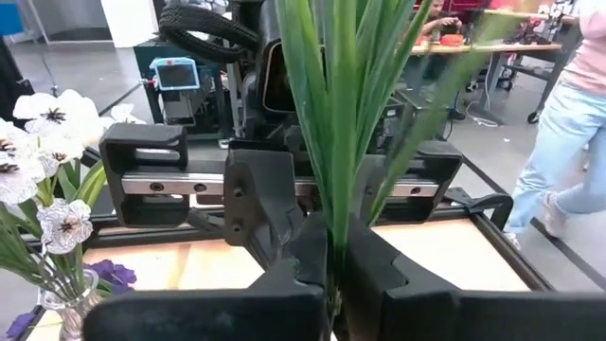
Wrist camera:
Input: Checking: how far is the spot at column 559, row 48 from my camera right now?
A. 2.67 meters
B. 5.66 meters
C. 3.89 meters
D. 8.26 meters
Output: A. 2.67 meters
Input: Which is nearer to the camera, would you say: the spot at column 498, row 286 or the spot at column 301, row 43?
A. the spot at column 498, row 286
B. the spot at column 301, row 43
Output: B. the spot at column 301, row 43
Input: Which sits in front relative to the camera, the spot at column 131, row 26 or the spot at column 39, row 63?
A. the spot at column 39, row 63
B. the spot at column 131, row 26
Output: A. the spot at column 39, row 63
Input: What is the depth value of the spot at column 451, row 138?
A. 1.27 meters
B. 2.74 meters
Output: B. 2.74 meters
Input: Could you tell me how far apart the spot at column 301, row 43 and the spot at column 559, row 48 really are?
A. 1.77 meters
B. 7.24 meters
C. 3.58 meters
Output: C. 3.58 meters
Input: Let me know the depth of the spot at column 397, row 306.
A. 0.08 meters
B. 0.04 meters
C. 0.05 meters
Output: C. 0.05 meters
Input: What's the as-the-crow-flies distance from the spot at column 39, row 63 to the spot at column 498, row 286?
A. 5.36 meters
B. 15.93 meters
C. 3.11 meters
D. 9.24 meters
Output: A. 5.36 meters
